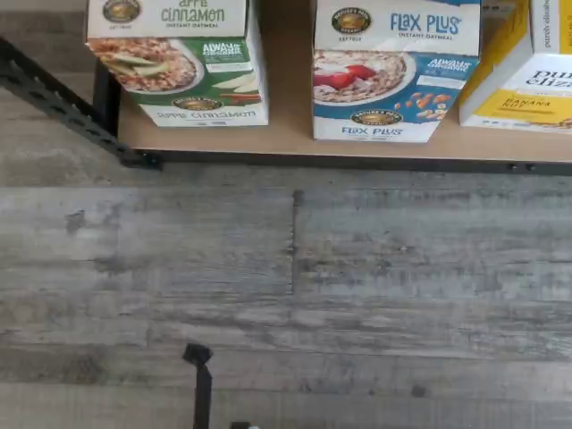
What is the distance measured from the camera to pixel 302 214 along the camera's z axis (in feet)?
2.220

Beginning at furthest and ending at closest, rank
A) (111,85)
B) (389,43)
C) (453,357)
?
(453,357)
(111,85)
(389,43)

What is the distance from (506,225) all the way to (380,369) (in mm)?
233

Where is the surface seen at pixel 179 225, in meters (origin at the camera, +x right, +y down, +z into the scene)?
(-0.145, 0.002, 0.684)

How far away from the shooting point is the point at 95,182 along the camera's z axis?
696 millimetres

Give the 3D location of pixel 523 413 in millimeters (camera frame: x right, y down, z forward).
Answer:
(271, 223, 641)

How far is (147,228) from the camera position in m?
0.687

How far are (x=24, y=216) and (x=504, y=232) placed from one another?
0.604m

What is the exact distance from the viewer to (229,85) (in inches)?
19.15

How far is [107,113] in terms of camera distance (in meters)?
0.586

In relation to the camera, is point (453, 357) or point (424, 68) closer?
point (424, 68)

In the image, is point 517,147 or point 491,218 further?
point 491,218

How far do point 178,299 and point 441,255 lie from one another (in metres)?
0.332

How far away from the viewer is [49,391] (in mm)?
675

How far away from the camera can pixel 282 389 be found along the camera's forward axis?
2.159 feet

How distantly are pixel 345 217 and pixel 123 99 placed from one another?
29.7 centimetres

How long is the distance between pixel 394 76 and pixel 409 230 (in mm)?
267

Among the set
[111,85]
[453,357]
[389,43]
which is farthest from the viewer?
[453,357]

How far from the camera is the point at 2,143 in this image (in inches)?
27.88

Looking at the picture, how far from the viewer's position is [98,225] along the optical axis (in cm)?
69.0

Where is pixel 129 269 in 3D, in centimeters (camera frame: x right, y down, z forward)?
(-20.8, 5.7, 68.3)

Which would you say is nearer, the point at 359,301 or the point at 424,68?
the point at 424,68

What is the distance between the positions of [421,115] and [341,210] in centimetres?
19.5
